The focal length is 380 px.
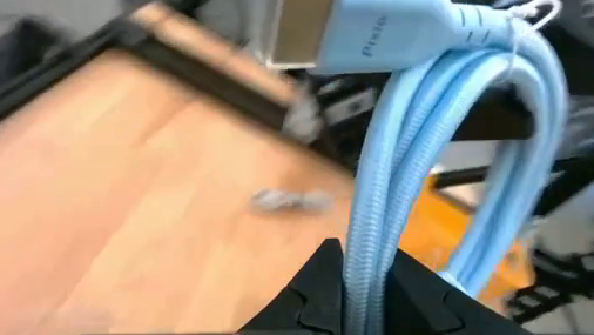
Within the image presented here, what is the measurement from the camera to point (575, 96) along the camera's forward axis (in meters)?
0.161

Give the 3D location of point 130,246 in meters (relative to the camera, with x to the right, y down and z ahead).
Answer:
(-0.153, 0.073, 0.357)

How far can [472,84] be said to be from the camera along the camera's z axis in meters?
0.090

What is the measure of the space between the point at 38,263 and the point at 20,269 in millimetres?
12

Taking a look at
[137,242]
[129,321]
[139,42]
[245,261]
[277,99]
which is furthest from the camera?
[277,99]

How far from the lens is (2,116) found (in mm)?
380

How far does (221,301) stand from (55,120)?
25.2 cm

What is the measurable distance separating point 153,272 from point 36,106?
0.215 meters

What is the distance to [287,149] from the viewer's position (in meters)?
0.533

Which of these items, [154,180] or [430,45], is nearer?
[430,45]

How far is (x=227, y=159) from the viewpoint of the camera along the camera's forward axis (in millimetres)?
474

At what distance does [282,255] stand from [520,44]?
0.357 m

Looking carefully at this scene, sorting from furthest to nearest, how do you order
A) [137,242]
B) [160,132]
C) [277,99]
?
[277,99], [160,132], [137,242]

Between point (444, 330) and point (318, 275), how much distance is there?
29 mm

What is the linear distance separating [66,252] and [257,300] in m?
0.175

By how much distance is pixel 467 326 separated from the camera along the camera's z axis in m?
0.057

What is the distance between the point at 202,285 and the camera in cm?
36.3

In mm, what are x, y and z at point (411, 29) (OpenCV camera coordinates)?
(24, -29, 80)

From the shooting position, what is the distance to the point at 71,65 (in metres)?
0.448

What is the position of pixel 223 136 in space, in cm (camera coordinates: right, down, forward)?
(-9.3, -3.8, 49.5)

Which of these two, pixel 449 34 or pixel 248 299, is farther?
pixel 248 299

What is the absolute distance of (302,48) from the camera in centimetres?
7.1

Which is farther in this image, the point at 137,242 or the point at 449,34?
the point at 137,242
